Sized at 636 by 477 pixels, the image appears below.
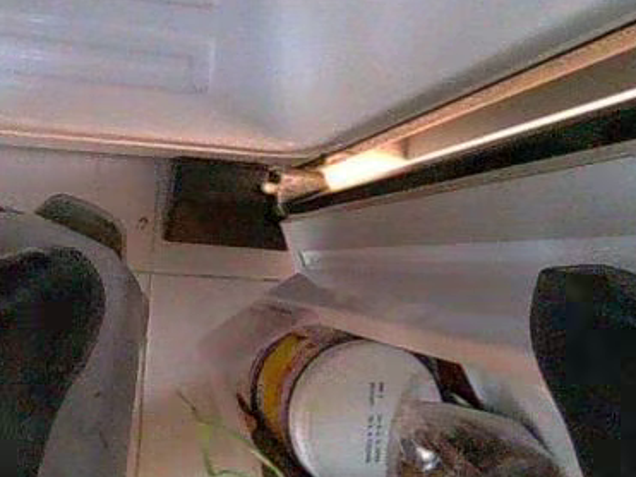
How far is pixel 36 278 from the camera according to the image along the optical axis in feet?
0.268

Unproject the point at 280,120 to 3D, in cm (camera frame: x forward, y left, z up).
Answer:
(48.8, 2.7, 8.2)

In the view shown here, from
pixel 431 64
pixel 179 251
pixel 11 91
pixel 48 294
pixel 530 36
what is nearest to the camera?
pixel 48 294

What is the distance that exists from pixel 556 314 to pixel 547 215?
0.117 meters

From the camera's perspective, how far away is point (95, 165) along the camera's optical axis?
55.7 cm

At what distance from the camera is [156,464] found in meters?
0.615

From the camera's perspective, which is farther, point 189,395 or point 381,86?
point 189,395

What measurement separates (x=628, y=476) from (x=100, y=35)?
0.451 meters

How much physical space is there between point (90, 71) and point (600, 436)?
44.1 centimetres

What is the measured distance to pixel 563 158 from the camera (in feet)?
0.671

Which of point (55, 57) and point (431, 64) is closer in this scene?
point (431, 64)

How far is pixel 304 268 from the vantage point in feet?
1.578

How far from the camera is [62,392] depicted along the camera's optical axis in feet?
0.316

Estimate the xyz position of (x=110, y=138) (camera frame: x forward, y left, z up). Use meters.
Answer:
(0.450, 0.138, 0.067)

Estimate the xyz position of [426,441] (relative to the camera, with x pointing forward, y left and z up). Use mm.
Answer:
(324, -48, -92)

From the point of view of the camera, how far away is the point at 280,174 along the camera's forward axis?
53.0 cm

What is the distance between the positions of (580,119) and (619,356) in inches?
5.14

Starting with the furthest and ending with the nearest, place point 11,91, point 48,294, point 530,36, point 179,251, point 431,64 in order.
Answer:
point 179,251 → point 11,91 → point 431,64 → point 530,36 → point 48,294

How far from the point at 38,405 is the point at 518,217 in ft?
0.577

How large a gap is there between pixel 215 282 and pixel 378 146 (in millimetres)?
262

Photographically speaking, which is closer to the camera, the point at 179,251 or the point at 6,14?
the point at 6,14

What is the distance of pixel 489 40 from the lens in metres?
0.266

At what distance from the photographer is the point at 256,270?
608mm
